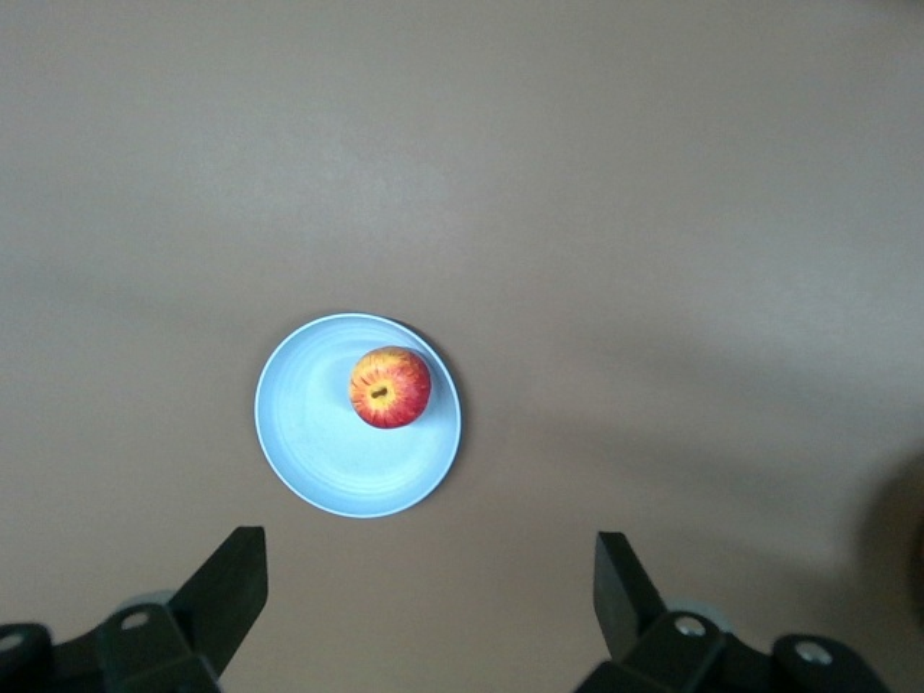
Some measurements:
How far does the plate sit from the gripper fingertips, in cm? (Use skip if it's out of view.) I estimate 41.9 cm.
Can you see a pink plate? no
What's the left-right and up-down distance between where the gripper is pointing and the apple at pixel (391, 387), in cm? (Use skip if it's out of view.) Translate 5.5 cm left and 0.4 cm up.
